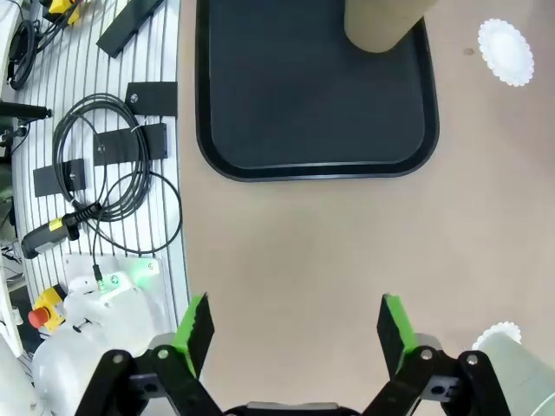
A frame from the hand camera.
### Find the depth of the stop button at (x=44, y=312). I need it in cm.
approximately 49.7 cm

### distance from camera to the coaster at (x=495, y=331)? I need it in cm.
approximately 34.0 cm

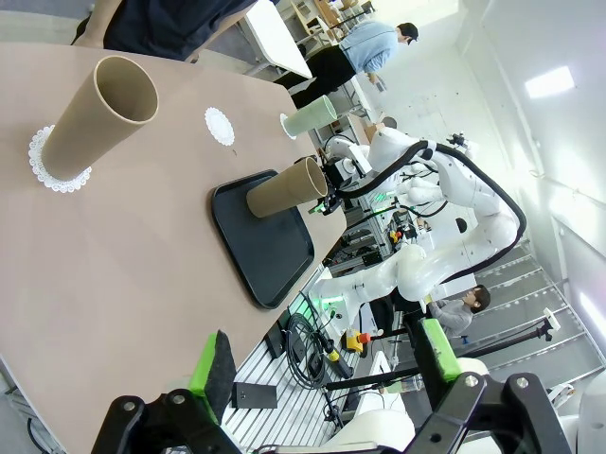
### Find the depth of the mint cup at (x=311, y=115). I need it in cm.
approximately 104.2 cm

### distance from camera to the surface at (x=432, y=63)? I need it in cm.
approximately 420.6 cm

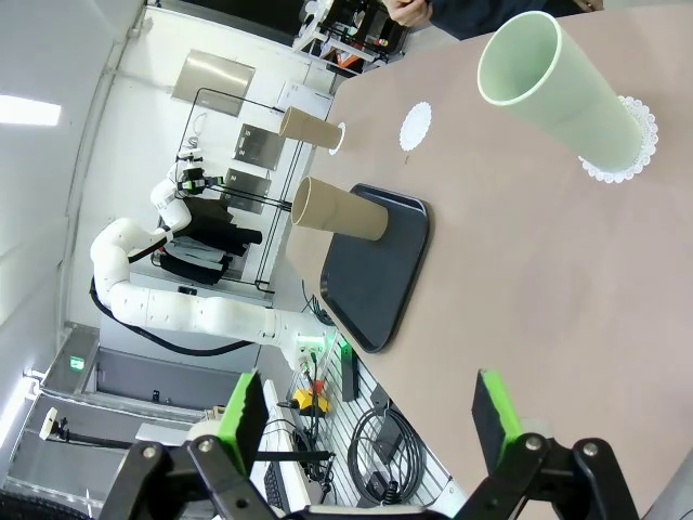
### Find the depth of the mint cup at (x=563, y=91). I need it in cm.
approximately 22.0 cm

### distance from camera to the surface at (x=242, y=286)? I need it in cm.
approximately 455.5 cm

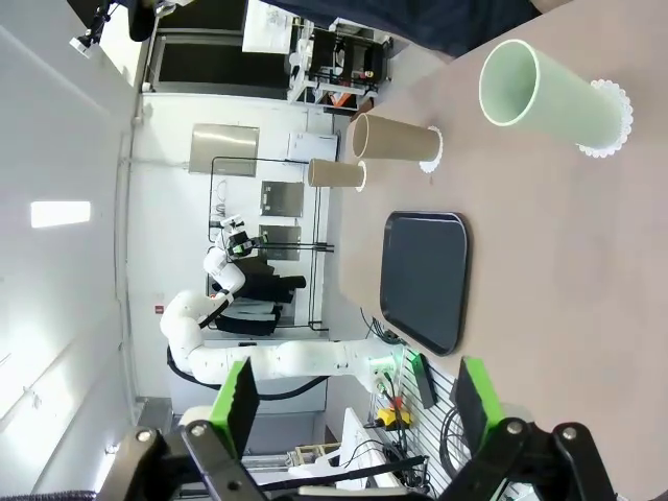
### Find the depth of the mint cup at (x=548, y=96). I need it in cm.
approximately 26.5 cm

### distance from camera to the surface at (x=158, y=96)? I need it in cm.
approximately 398.9 cm

